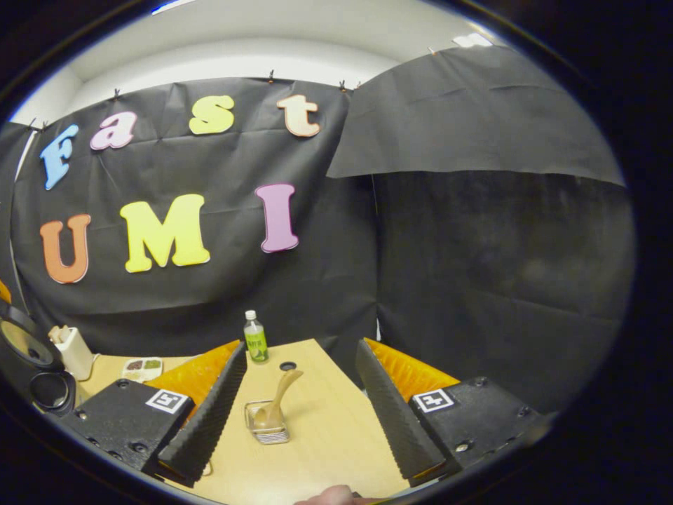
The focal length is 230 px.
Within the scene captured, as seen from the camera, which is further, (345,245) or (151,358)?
(345,245)

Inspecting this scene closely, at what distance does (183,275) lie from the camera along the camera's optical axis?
2.324 feet

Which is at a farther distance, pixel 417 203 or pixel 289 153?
pixel 289 153

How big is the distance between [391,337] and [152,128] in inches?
61.59

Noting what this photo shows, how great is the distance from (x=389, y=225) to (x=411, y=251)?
174 millimetres

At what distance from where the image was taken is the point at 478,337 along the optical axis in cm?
62.3

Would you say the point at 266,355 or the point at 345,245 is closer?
the point at 266,355

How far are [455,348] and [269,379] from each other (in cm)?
67.4

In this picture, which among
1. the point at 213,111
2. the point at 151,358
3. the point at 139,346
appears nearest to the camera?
the point at 151,358

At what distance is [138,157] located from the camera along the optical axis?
0.562 metres

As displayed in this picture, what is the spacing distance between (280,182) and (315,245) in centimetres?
35.2

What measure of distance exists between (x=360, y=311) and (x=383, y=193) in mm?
635

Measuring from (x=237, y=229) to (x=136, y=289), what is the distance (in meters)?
0.504

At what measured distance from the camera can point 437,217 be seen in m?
0.775

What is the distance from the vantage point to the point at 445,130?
1.878ft

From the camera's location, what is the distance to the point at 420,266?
861 millimetres

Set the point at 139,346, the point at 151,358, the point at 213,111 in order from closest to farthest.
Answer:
the point at 151,358 < the point at 139,346 < the point at 213,111

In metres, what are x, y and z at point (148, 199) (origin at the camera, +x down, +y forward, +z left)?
(-0.245, 0.624, 0.712)

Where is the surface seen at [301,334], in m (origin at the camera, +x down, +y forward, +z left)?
(0.419, 0.950, 0.146)

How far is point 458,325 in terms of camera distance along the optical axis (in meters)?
0.705

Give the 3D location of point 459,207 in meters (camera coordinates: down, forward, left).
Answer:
(-0.173, 0.689, -0.436)

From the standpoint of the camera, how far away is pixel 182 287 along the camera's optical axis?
2.304ft

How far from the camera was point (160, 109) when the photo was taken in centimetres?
57.1
